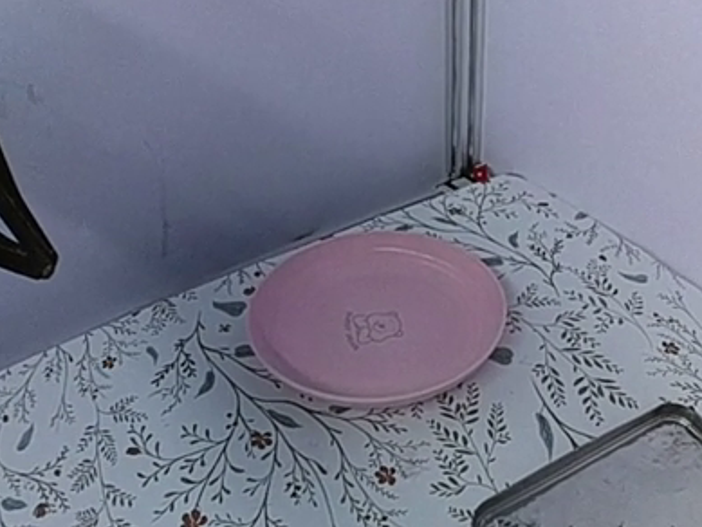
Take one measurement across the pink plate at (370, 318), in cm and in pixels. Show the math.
True size ≈ 19.5 cm
Edge pixels: (249, 320), (504, 320)
Apparent size = 504 − 249 = 255 px
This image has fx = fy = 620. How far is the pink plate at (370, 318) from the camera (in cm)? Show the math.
Depth = focal length × true size ÷ apparent size = 620 × 19.5 ÷ 255 = 47.4 cm
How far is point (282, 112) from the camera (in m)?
0.56
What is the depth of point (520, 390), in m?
0.43
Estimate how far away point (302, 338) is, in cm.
47.4
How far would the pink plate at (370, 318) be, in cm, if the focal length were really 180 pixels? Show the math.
Depth = focal length × true size ÷ apparent size = 180 × 19.5 ÷ 255 = 13.8 cm
